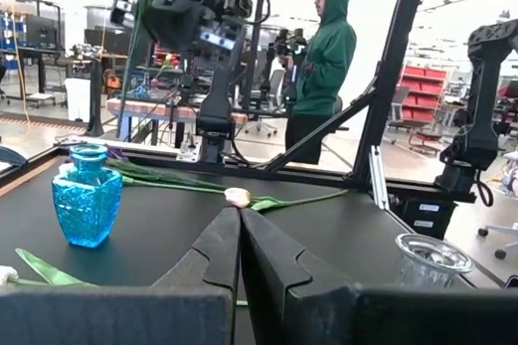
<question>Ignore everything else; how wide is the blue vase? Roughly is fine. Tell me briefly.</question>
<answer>roughly 3 inches</answer>
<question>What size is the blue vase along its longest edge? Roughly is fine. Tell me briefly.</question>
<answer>It's about 5 inches long.</answer>
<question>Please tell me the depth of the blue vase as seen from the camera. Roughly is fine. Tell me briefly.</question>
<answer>15 inches.</answer>
